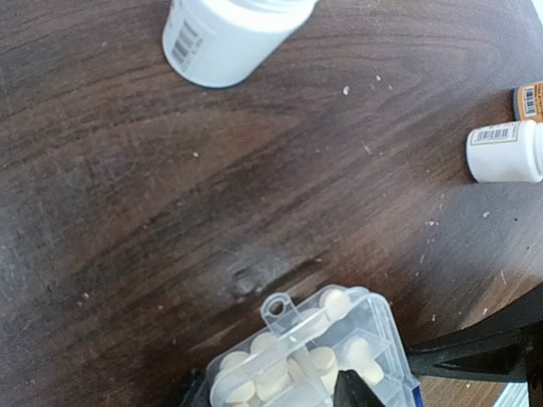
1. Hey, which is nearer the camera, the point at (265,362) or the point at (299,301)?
The point at (265,362)
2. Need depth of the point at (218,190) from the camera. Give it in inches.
Approx. 3.8 inches
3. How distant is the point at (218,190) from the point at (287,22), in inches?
Approx. 2.1 inches
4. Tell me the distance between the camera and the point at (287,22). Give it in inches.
Approx. 2.5 inches
